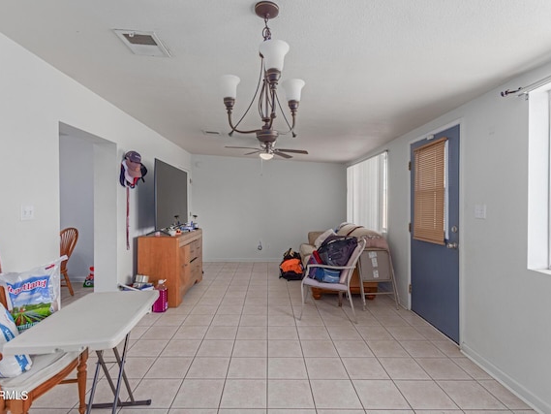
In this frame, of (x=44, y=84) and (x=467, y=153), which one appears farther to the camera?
(x=467, y=153)

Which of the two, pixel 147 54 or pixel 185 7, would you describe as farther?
pixel 147 54

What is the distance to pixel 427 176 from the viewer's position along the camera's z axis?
3398mm

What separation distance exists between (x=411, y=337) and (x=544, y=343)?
1216 millimetres

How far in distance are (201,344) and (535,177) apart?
117 inches

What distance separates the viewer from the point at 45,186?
217cm

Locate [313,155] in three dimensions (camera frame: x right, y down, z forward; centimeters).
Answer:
(73, -100, 594)

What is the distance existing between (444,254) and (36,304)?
3.35m

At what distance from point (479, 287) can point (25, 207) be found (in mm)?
3500

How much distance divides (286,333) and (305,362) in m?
0.59

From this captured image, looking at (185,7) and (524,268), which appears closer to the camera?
(185,7)

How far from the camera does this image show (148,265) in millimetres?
3707

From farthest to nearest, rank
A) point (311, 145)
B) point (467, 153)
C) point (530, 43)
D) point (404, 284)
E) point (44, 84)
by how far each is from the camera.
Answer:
point (311, 145) > point (404, 284) > point (467, 153) > point (44, 84) > point (530, 43)

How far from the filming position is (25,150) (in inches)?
78.0

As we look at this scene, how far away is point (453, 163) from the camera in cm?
297

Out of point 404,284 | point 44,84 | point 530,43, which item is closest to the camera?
point 530,43

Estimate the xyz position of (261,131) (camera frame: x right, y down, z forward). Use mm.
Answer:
(-85, -469, 1892)

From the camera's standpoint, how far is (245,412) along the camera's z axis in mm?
1927

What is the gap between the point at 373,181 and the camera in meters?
5.15

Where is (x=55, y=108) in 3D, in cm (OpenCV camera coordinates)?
(-165, -74, 227)

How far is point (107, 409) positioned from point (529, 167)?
3.24 metres

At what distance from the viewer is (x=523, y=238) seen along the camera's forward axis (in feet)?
7.13

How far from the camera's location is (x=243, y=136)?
14.4ft
